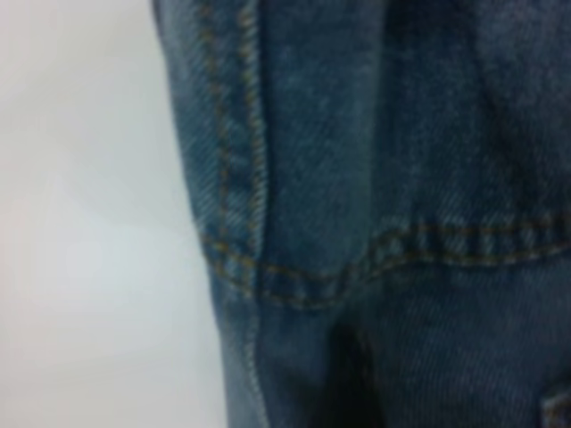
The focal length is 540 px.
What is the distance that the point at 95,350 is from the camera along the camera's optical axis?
0.156 metres

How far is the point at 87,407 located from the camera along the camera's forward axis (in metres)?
0.163

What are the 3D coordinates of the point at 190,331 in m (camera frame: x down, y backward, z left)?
(0.031, -0.151, 0.025)

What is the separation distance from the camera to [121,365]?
0.157 meters

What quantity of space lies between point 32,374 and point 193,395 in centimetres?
4.7

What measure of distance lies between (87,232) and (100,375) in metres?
0.045

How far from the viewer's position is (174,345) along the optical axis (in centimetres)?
15.3

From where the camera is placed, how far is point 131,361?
0.156 metres

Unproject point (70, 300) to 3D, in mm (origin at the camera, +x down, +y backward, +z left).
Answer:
(22, -150, 58)

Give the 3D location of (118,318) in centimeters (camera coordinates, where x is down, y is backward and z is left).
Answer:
(2.8, -15.1, 4.5)

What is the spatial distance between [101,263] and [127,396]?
44 mm

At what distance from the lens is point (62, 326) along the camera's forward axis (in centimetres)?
15.3

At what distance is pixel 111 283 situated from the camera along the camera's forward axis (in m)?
0.147

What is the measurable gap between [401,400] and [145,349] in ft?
0.233

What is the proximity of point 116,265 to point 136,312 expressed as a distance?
0.015 metres

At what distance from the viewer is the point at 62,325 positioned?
15.3 cm

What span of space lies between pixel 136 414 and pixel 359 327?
0.252 ft
